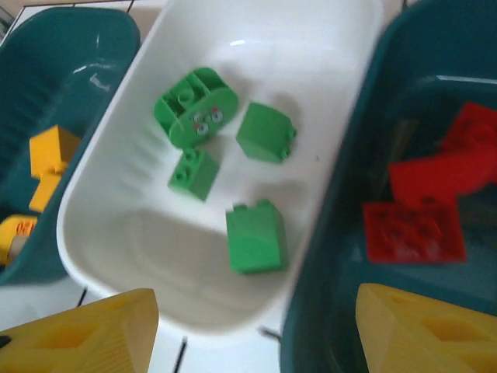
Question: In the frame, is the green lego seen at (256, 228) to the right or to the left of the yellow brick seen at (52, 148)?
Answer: right

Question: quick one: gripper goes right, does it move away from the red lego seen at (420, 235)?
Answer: no

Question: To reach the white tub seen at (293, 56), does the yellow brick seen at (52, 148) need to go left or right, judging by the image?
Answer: right

